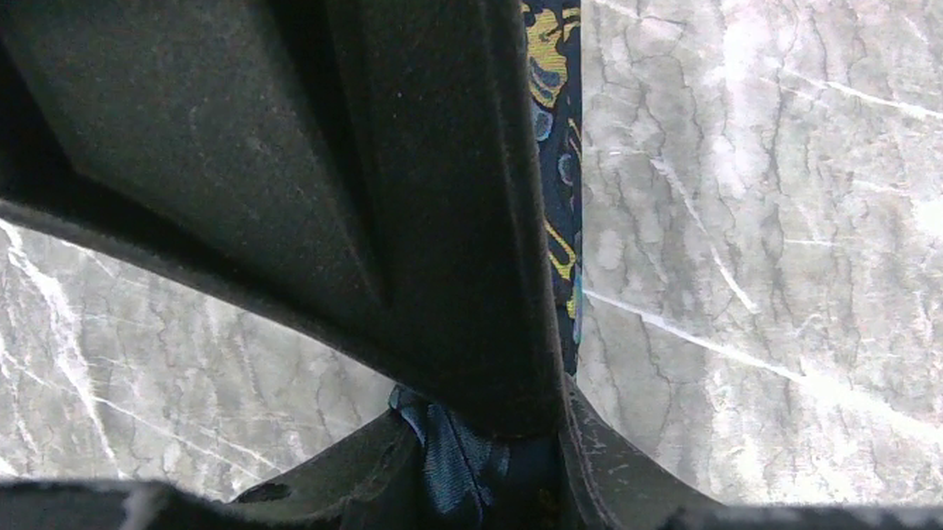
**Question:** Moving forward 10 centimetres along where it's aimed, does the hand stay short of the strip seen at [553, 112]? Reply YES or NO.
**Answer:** NO

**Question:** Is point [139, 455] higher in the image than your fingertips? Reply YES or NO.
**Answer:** NO

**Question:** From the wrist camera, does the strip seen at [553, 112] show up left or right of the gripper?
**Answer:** right

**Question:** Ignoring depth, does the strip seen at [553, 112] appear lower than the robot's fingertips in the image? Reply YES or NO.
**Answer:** NO

